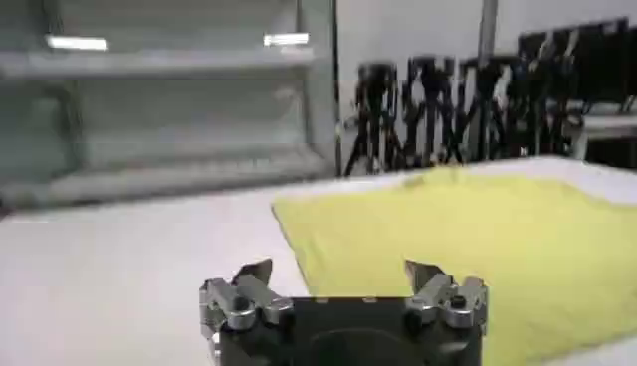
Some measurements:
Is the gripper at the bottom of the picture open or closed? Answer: It is open
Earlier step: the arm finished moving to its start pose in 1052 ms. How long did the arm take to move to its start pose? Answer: 1052 ms
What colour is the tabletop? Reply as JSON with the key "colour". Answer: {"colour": "white"}
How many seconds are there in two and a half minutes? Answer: There are 150 seconds in two and a half minutes.
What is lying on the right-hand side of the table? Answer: A yellow cloth is lying there.
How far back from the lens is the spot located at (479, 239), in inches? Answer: About 14.8 inches.
